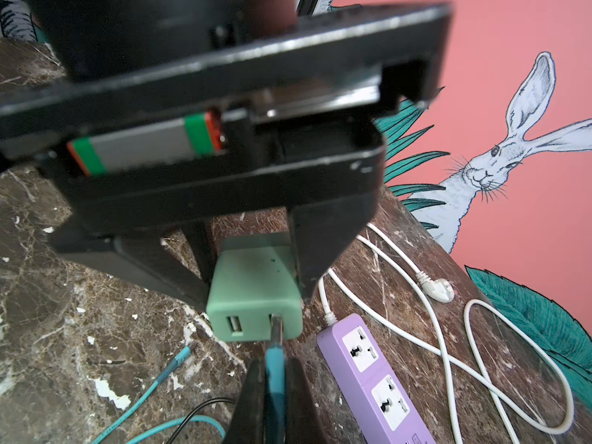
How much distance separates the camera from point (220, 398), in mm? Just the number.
202

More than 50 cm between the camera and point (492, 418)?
No.

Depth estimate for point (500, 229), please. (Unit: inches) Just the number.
20.0

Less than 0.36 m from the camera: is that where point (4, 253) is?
Yes.

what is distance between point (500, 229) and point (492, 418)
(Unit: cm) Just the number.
30.7

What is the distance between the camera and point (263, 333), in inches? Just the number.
4.3

